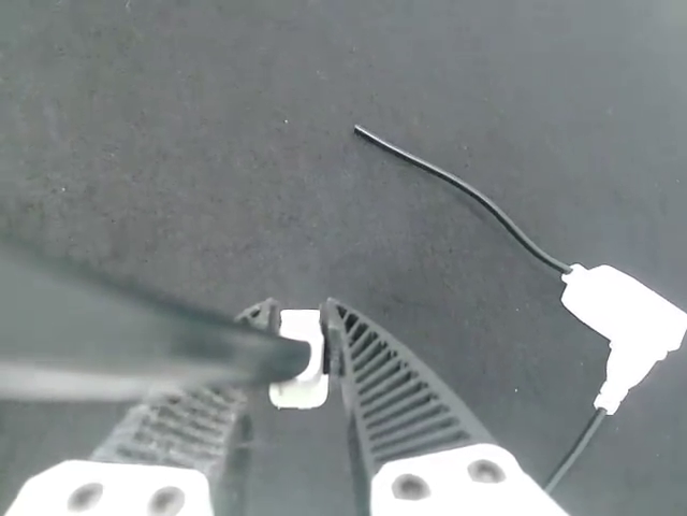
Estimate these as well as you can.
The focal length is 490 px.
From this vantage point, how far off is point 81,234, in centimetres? About 20.5 centimetres.
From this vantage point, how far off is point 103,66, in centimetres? About 23.4 centimetres.
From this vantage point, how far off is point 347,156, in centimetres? About 24.3 centimetres.
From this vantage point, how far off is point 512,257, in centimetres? About 24.3 centimetres.
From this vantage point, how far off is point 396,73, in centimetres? About 26.6 centimetres.
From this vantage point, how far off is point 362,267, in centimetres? About 22.5 centimetres.
